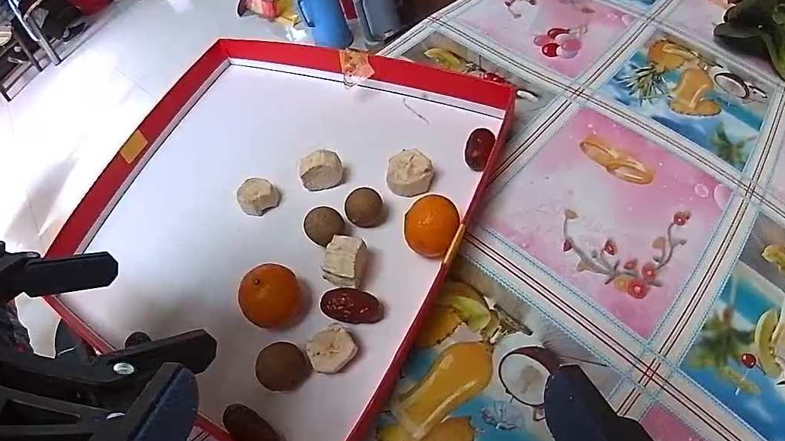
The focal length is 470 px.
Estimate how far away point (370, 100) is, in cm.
33.3
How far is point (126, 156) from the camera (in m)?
0.33
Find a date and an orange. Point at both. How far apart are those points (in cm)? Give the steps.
Date: pixel (341, 304), depth ≈ 23.5 cm
Orange: pixel (430, 225), depth ≈ 23.7 cm
Difference across the image ≈ 6.0 cm
Depth difference = 23.7 - 23.5 = 0.2 cm
Distance = √(difference across the image² + depth difference²) = √(6.0² + 0.2²) = 6.0 cm
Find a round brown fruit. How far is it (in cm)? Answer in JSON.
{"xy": [366, 211], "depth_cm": 26.4}
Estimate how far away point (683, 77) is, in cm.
29.6
